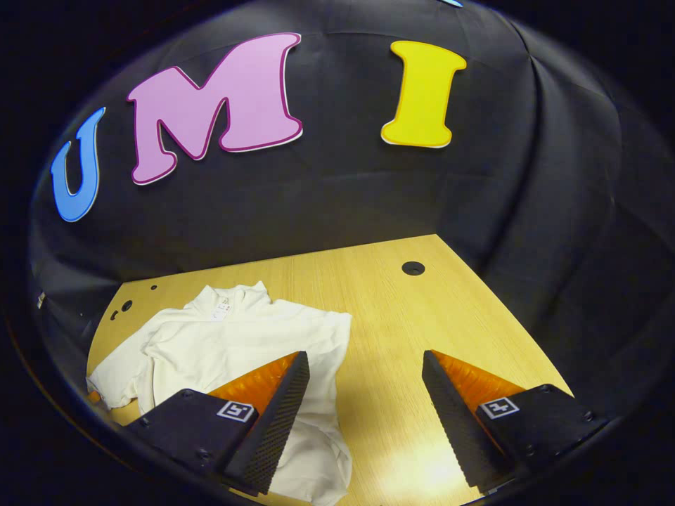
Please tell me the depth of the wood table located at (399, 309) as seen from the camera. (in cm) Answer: 39.0 cm
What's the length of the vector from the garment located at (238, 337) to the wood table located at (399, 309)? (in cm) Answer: 30.2 cm
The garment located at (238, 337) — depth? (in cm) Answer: 34.9 cm
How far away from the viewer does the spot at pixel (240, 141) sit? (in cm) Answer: 33.9 cm
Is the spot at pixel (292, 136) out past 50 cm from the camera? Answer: No
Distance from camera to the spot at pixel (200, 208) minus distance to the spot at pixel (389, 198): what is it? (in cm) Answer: -7.8 cm
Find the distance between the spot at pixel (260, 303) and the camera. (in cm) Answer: 43.5 cm
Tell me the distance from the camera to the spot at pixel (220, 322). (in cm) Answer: 38.4 cm
